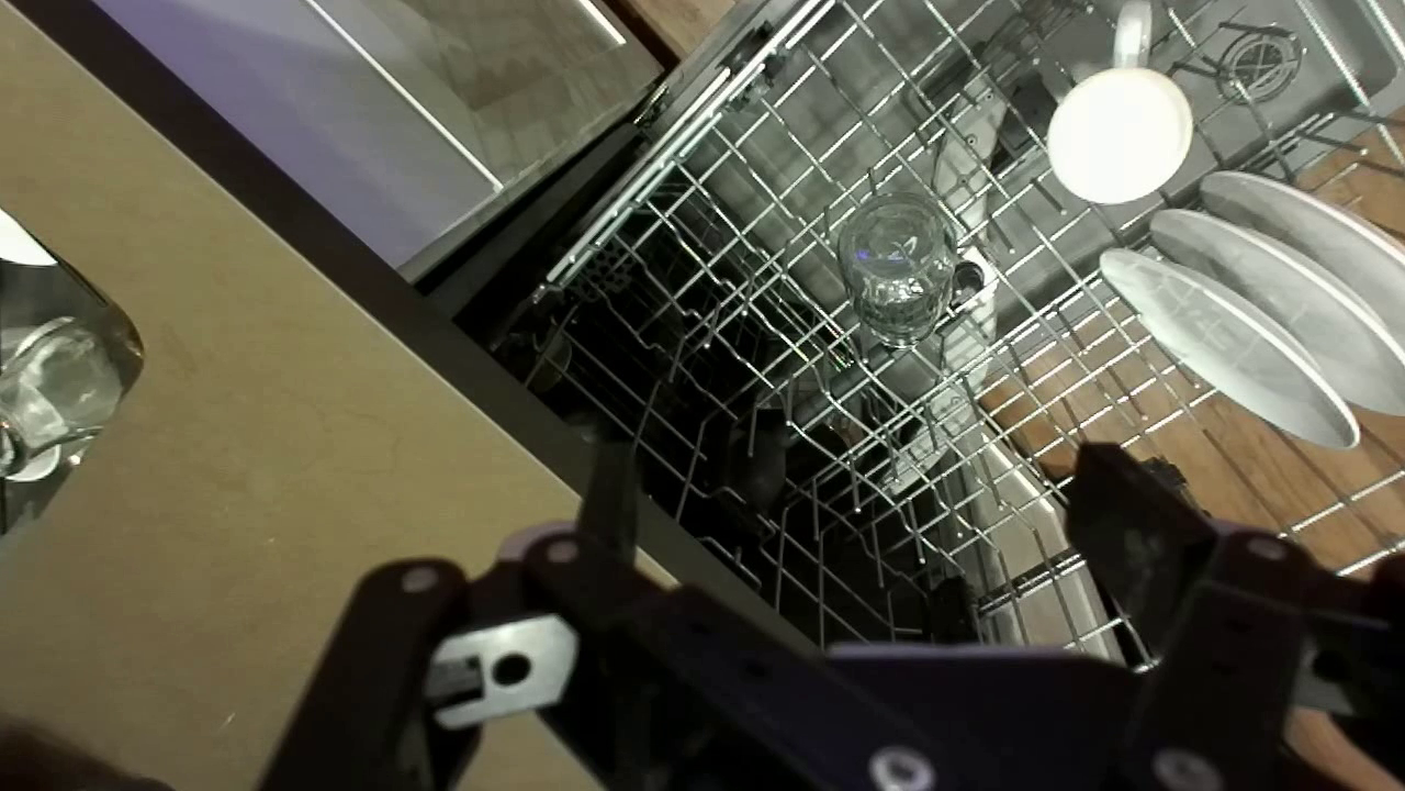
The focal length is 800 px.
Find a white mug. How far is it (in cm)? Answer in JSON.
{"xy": [1120, 136], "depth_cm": 49.3}
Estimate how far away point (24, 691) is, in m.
0.52
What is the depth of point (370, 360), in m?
0.38
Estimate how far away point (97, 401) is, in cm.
41.9
